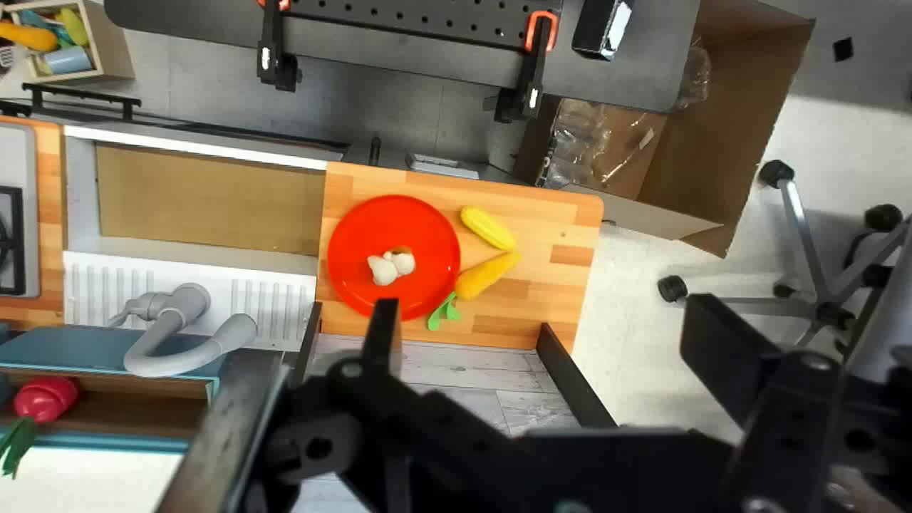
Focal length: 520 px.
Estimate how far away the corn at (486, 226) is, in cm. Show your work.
Physical span ≈ 9.0 cm
Opposite edges: (461, 209), (515, 247)
Span in the image = √((515 - 461)² + (247 - 209)²) = 66 px
Distance = focal length · physical span / span in the image = 520 · 9.0 / 66 = 70.9 cm
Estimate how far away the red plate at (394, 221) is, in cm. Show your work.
Physical span ≈ 18.4 cm
Opposite edges: (328, 248), (459, 264)
Span in the image = √((459 - 328)² + (264 - 248)²) = 132 px
Distance = focal length · physical span / span in the image = 520 · 18.4 / 132 = 72.5 cm
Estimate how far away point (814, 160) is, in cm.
138.0
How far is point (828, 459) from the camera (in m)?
0.084
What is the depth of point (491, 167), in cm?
130.4
